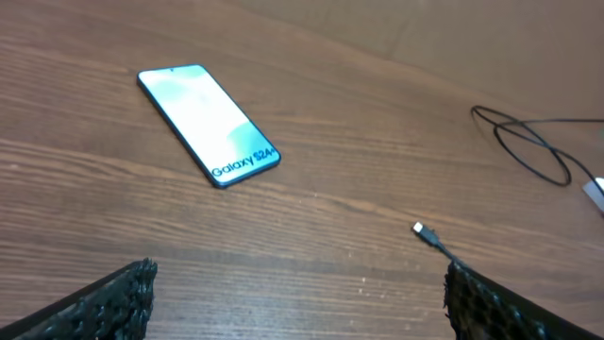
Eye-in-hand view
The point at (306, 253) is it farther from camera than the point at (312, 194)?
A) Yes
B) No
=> B
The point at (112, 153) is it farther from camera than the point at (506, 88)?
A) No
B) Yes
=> A
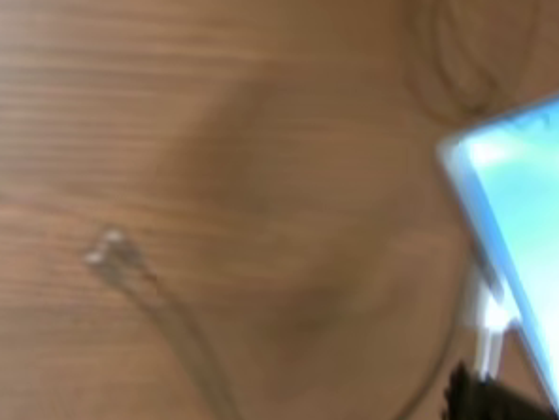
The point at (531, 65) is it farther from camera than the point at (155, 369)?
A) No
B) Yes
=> B
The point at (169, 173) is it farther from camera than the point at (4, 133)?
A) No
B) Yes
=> B
